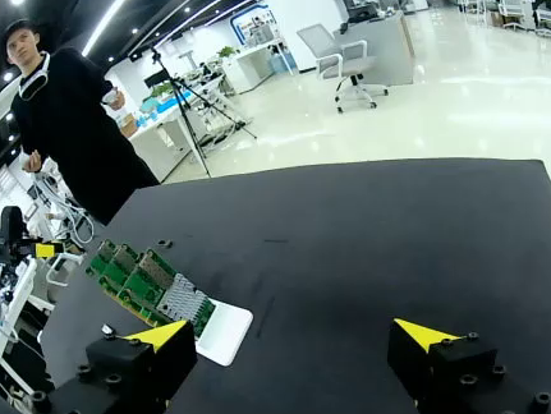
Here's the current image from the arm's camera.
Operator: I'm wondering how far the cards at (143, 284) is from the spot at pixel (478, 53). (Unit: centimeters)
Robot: around 417.4 cm
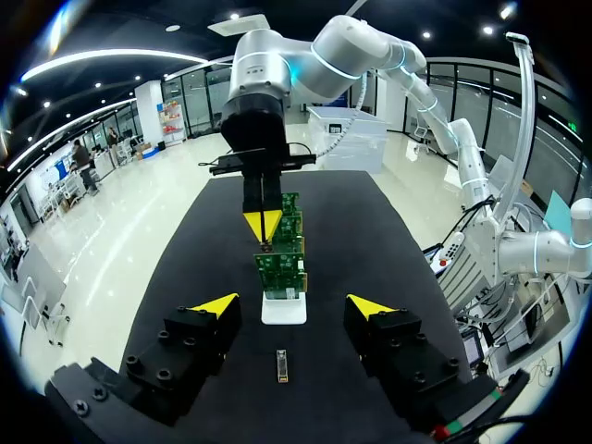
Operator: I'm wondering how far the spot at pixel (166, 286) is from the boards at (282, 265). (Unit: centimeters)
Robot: around 31.5 cm
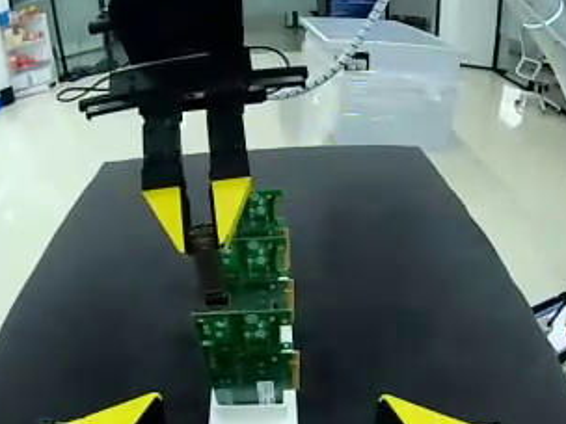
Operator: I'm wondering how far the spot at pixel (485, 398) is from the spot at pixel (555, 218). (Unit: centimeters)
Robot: around 224.6 cm
